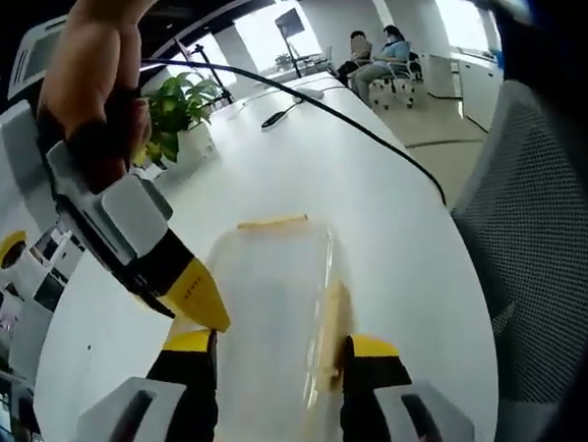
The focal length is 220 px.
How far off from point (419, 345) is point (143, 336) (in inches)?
12.96

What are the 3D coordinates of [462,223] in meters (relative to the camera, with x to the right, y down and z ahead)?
(0.193, -0.001, 0.191)

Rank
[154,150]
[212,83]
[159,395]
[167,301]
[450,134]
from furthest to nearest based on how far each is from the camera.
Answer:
[450,134]
[212,83]
[154,150]
[167,301]
[159,395]

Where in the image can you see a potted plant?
(174,106)

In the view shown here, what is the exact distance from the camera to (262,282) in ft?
0.740

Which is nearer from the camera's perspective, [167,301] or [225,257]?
[167,301]

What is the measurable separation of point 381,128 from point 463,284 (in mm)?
351

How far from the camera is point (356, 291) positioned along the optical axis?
18.5cm

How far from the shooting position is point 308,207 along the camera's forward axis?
0.952 feet

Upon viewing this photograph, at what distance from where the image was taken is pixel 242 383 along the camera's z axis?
14.7cm

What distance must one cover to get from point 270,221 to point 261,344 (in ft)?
0.541

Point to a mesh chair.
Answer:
(530,249)

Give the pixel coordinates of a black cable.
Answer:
(355, 123)

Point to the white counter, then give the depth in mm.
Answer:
(387,208), 244 mm

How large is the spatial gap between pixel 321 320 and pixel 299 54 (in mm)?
4026

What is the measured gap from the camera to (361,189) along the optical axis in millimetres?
282

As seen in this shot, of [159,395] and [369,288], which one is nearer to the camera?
[159,395]

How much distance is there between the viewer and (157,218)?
0.077 metres

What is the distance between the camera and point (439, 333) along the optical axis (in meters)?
0.129

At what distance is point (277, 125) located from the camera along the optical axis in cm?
60.5

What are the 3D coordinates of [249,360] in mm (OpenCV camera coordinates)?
(-39, 126, 164)

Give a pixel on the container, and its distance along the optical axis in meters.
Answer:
(270, 329), 0.182 meters
